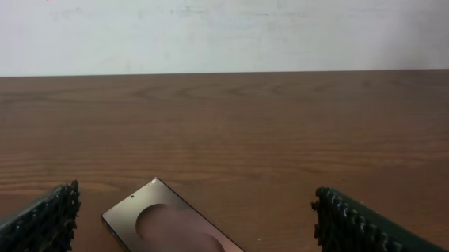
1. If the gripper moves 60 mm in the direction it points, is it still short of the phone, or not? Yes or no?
yes
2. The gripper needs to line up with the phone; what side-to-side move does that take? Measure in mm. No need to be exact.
50 mm left
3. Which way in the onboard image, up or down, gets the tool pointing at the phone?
down
